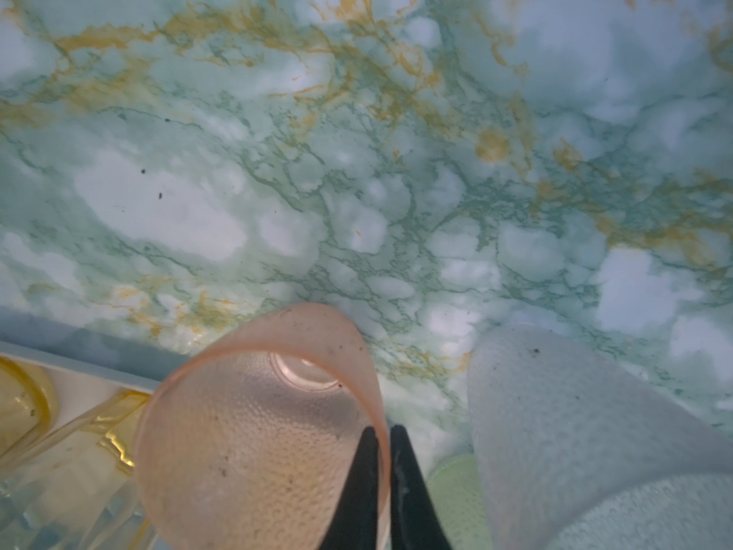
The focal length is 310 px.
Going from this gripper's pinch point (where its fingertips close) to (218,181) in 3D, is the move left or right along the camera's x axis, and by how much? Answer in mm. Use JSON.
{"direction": "left", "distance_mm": 75}

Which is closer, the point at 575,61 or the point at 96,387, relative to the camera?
the point at 575,61

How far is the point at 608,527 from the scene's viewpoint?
0.217 feet

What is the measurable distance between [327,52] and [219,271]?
0.364 feet

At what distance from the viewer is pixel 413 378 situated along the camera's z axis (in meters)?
0.171

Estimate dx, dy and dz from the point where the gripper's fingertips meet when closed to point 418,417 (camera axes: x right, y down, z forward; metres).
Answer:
(0.027, 0.028, 0.081)

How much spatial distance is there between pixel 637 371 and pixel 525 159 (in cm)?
12.5

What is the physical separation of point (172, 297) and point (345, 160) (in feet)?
0.376

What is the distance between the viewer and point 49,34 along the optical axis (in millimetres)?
141

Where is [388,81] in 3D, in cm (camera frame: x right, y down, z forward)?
(1.0, -8.1, 13.4)

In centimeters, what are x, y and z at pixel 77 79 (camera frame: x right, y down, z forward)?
(-13.1, -8.3, 14.5)

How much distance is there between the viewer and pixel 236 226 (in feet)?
0.514

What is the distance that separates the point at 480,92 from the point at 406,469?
5.49 inches

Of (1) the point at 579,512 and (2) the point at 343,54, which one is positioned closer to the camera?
(1) the point at 579,512

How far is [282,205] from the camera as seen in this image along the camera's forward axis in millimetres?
152

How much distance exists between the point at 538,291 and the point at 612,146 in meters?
0.070

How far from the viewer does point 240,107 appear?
0.467 feet

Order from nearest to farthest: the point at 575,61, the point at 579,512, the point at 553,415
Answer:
the point at 579,512 < the point at 553,415 < the point at 575,61

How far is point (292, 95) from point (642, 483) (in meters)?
0.168

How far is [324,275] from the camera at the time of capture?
0.160 m

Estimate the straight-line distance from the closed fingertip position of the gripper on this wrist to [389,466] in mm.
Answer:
9

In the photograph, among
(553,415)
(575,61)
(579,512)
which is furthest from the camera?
(575,61)

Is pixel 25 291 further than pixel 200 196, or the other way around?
pixel 25 291

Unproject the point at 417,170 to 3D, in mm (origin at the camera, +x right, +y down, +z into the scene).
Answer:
(25, -46, 143)

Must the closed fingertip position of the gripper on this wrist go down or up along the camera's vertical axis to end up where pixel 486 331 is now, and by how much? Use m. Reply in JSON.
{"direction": "up", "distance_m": 0.020}

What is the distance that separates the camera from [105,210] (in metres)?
0.160

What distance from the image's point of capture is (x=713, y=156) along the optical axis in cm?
13.1
